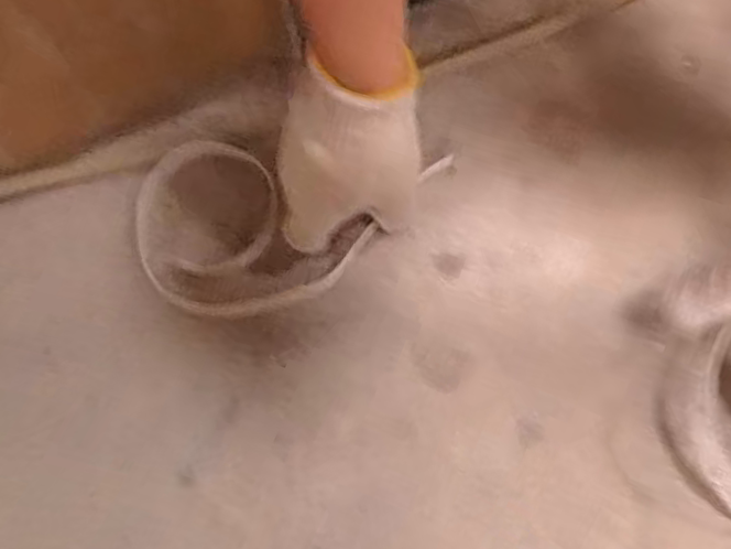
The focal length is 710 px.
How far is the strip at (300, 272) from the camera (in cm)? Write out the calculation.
Edge pixels: (134, 232), (383, 232)
True size ≈ 18.1 cm
Size in the image = 383 − 134 = 249 px
Distance = focal length × true size / size in the image = 710 × 18.1 / 249 = 51.6 cm
